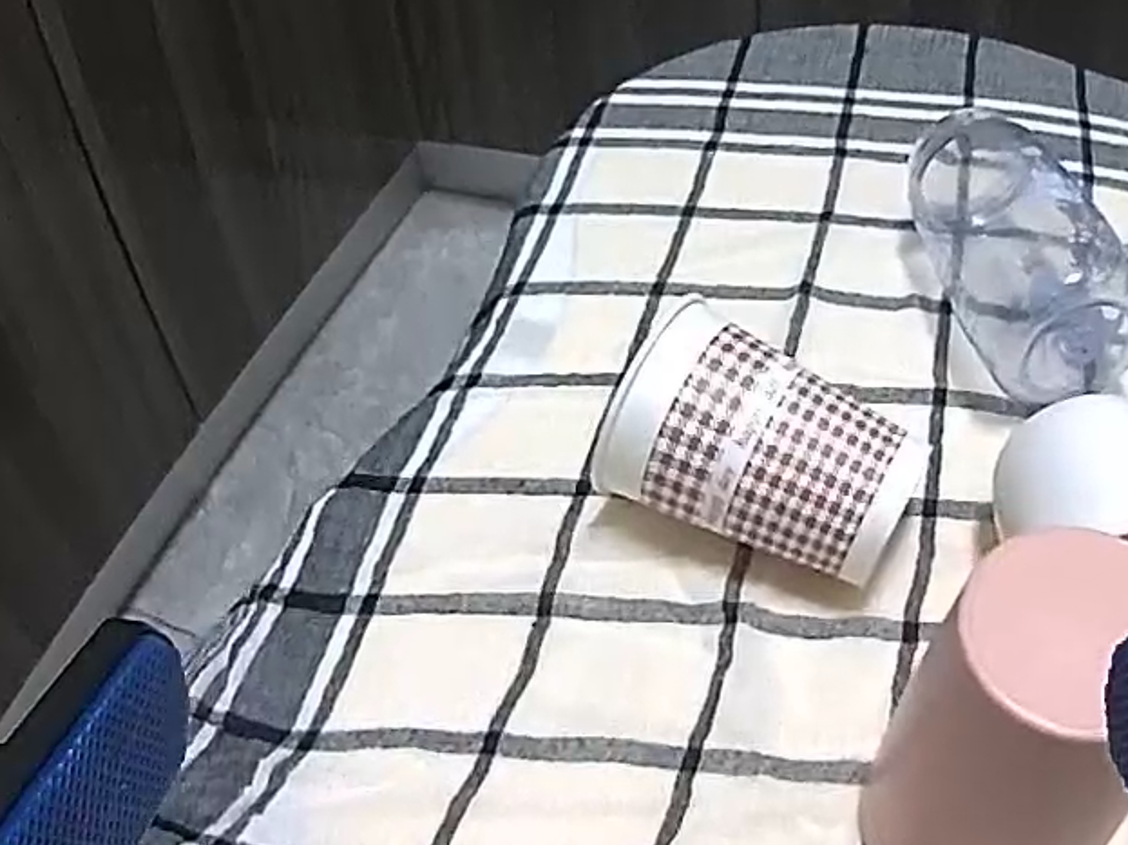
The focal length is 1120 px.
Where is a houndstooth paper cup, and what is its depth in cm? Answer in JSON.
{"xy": [725, 436], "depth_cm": 33.3}
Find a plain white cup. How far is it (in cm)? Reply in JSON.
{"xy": [1096, 460], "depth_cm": 31.0}
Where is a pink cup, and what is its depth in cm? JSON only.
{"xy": [996, 795], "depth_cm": 22.4}
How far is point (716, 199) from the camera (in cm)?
50.6
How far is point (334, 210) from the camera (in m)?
1.099
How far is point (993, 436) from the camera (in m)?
0.401
